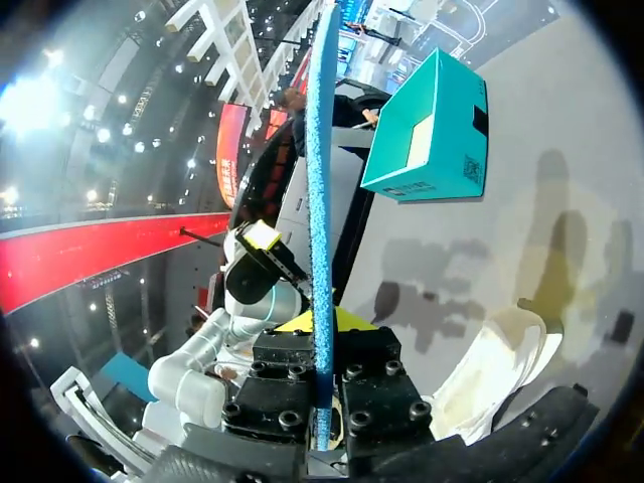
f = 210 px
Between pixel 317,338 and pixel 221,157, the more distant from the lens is pixel 221,157.
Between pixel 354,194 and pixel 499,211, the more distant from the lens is pixel 354,194.
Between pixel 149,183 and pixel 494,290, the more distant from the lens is pixel 149,183.
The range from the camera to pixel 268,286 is 30.8 centimeters.
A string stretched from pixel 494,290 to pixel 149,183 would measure 652.5 centimeters.
